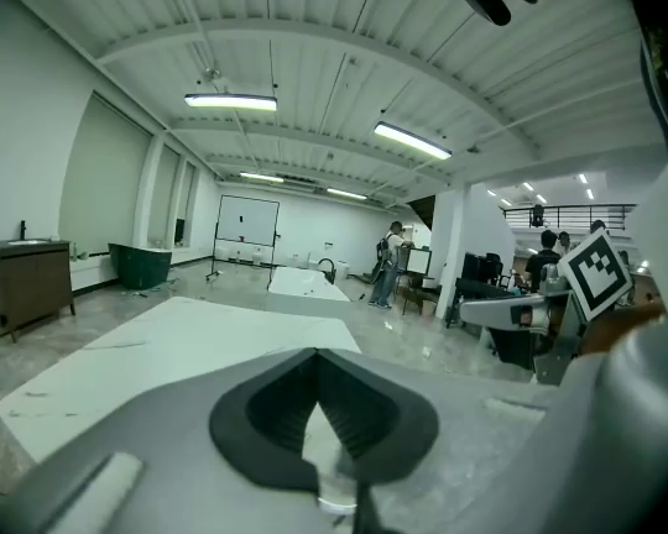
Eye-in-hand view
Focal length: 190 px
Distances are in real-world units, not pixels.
**Question:** dist the point at (292, 278) to the point at (345, 278)?
**Answer:** Straight line: 2.9 m.

**Question:** dist the point at (455, 349) to the point at (381, 303)?
**Answer:** Straight line: 1.7 m.

**Question:** dist the point at (283, 172) to the point at (318, 155)?
**Answer:** Straight line: 1.1 m.

